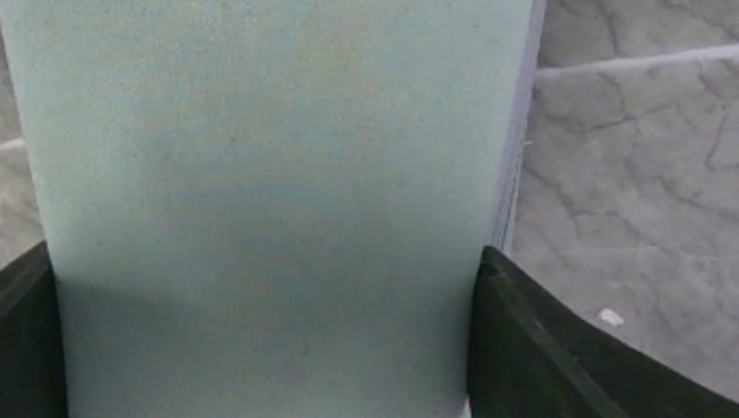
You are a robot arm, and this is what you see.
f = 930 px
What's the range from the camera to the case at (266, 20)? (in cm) 10.4 cm
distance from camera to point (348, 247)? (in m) 0.119 m
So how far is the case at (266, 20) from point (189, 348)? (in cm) 4.5 cm
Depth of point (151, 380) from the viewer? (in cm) 12.5 cm
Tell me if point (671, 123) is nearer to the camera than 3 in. no
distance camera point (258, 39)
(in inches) 4.1 in
